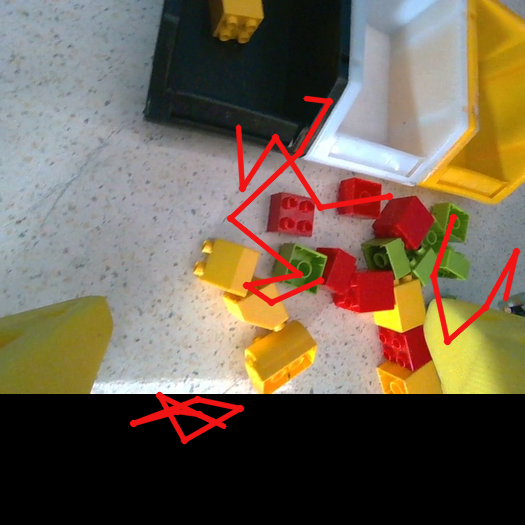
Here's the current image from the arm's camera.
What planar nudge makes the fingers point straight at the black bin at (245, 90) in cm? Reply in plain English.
1.9 cm to the left and 3.1 cm up to line up with the black bin at (245, 90).

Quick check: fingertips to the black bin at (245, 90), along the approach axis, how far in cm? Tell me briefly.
20.6 cm from the fingertips.

